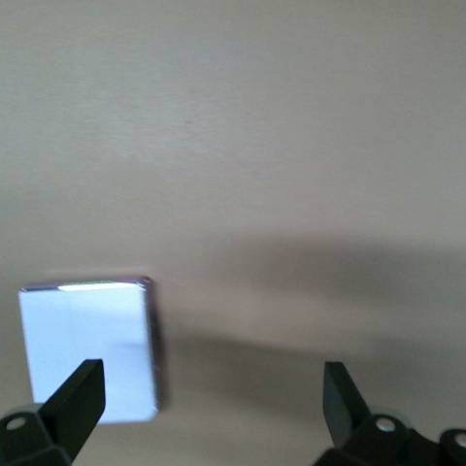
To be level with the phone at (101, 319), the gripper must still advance 5.4 centimeters.
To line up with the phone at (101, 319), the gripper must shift left.
